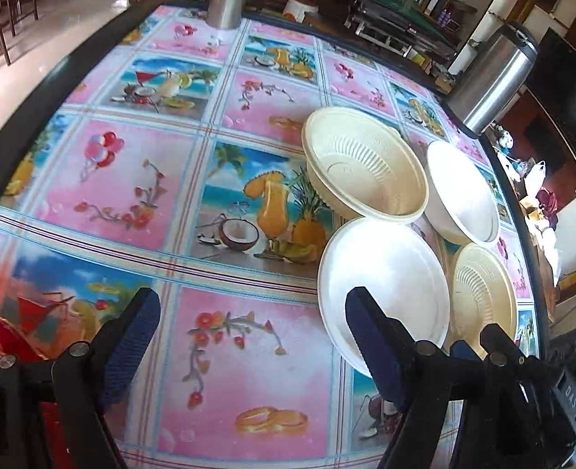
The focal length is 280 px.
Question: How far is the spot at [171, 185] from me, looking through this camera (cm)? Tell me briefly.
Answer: It's roughly 22.8 centimeters from the lens.

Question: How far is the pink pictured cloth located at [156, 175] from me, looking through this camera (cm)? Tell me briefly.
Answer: It's roughly 22.8 centimeters from the lens.

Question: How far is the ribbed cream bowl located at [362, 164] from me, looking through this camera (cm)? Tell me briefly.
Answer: It's roughly 32.1 centimeters from the lens.

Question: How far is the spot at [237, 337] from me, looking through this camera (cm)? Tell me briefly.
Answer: It's roughly 19.4 centimeters from the lens.

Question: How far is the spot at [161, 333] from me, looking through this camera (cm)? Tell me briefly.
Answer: It's roughly 17.6 centimeters from the lens.

